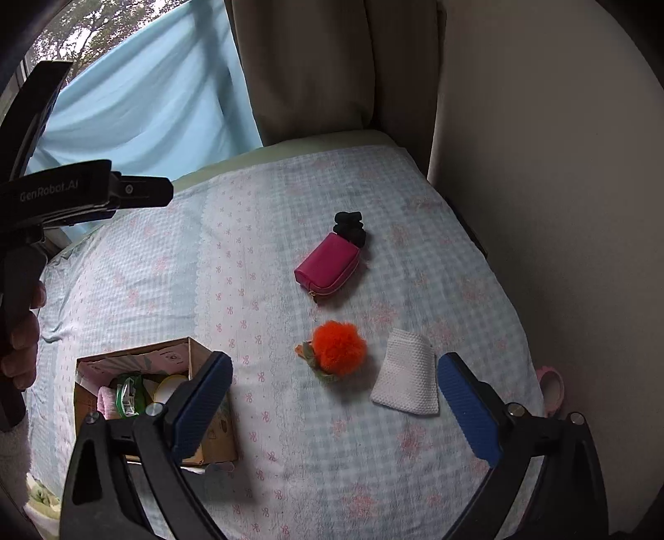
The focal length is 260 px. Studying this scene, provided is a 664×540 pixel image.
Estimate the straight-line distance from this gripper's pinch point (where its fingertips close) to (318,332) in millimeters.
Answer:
205

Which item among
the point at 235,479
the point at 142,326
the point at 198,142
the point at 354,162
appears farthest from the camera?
the point at 198,142

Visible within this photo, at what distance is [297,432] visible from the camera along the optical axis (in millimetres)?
307

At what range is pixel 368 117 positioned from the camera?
2.216ft

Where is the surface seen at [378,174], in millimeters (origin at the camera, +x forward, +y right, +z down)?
(549, 106, -255)

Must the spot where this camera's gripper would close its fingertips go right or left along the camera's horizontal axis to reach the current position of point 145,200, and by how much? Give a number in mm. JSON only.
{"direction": "left", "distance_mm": 107}

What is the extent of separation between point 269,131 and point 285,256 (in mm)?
509

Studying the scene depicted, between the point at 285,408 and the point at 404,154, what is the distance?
0.640m

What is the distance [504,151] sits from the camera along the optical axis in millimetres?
423

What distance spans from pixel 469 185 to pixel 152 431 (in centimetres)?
77.9

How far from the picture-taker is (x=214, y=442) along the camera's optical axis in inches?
9.79

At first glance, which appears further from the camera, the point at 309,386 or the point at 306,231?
the point at 306,231

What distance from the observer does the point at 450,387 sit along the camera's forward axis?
0.099 metres

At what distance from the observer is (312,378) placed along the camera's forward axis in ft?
1.138

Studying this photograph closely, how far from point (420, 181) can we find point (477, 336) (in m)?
0.362

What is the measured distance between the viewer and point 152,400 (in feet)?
1.096

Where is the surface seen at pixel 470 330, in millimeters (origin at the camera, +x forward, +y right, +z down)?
(345, 210, 71)

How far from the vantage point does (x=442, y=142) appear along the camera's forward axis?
65.5cm

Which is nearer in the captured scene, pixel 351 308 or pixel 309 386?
pixel 309 386

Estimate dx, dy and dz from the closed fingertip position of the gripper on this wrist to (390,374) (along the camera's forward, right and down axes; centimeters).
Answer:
(19.6, 7.7, 8.5)

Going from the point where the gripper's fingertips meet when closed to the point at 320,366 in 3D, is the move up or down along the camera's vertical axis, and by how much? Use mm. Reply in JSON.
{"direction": "down", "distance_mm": 67}

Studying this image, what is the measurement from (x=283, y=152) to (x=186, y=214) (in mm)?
319

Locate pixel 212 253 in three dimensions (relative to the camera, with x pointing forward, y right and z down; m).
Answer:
(0.486, -0.249, -0.064)

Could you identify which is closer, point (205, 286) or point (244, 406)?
point (244, 406)

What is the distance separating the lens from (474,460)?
24.5 cm

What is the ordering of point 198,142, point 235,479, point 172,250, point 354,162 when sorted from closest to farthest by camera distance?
point 235,479 < point 172,250 < point 354,162 < point 198,142

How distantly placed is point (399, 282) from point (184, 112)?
0.950 meters
